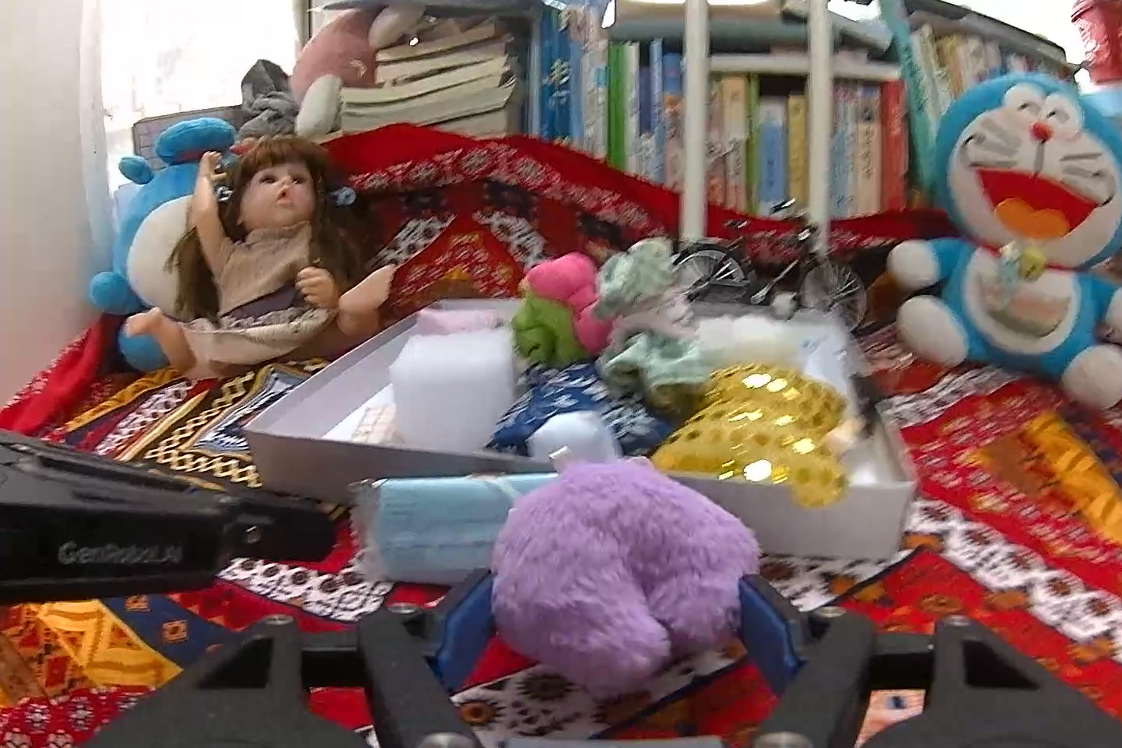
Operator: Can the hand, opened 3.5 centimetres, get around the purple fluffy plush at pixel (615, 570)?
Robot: nope
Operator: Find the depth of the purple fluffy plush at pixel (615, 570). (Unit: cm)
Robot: 13.4
